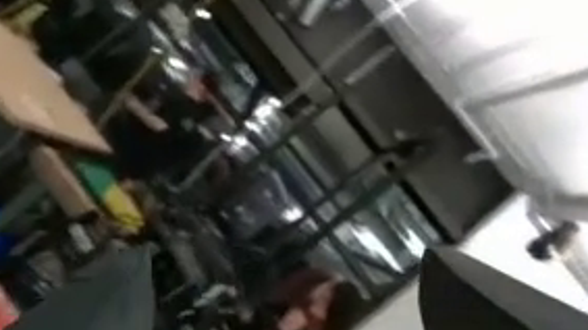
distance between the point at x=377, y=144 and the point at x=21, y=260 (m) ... 2.8
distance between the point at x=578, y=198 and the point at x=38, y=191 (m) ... 4.0
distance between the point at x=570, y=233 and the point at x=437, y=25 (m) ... 1.8
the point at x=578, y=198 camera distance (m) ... 5.0
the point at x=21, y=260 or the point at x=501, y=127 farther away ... point at x=501, y=127
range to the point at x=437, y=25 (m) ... 4.6
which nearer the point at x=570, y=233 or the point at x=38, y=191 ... point at x=38, y=191
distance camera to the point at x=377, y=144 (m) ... 5.0
